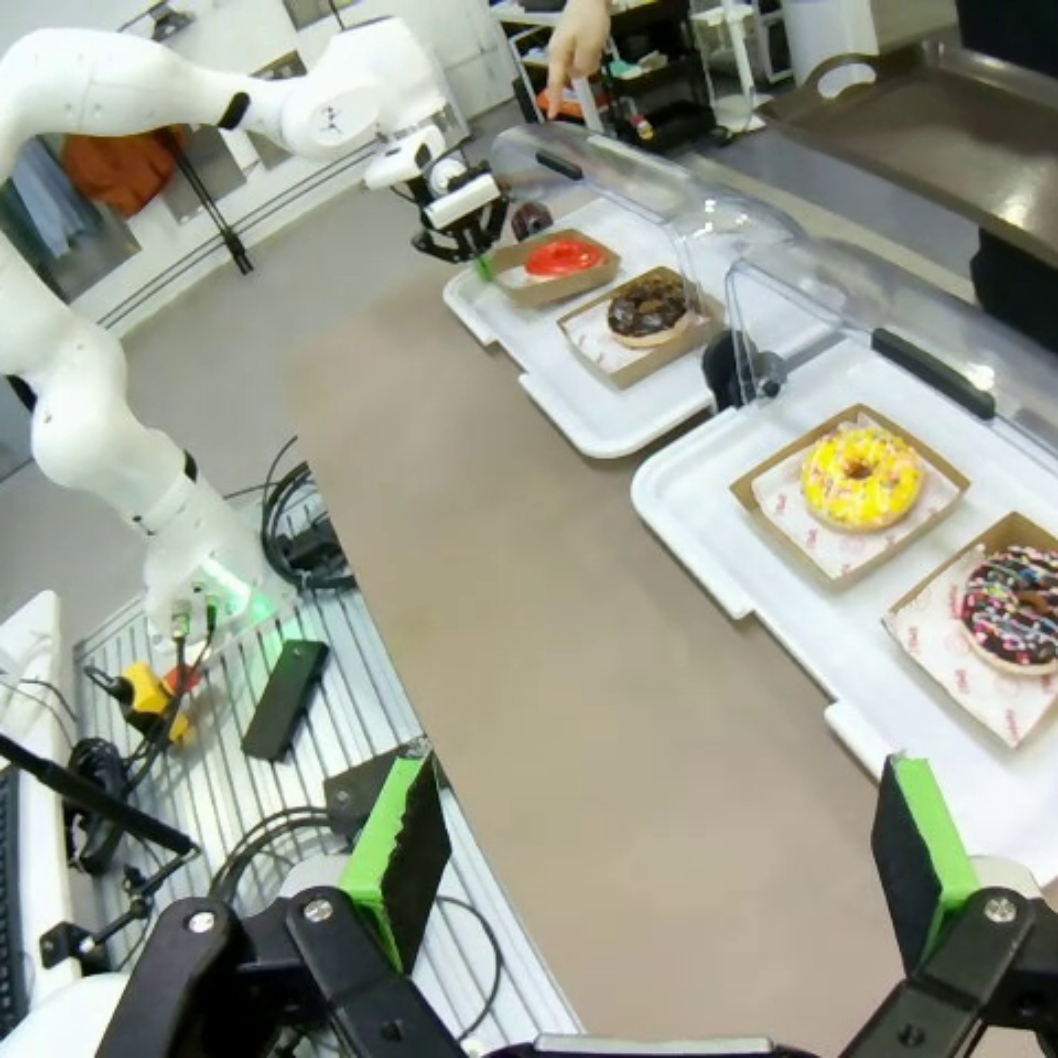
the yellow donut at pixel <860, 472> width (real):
9.2 centimetres.
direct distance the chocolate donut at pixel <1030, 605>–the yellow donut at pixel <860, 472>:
17.8 centimetres.
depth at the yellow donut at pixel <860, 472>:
60.5 centimetres.
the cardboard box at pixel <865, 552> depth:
57.9 centimetres.
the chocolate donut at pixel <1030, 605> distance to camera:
48.2 centimetres.
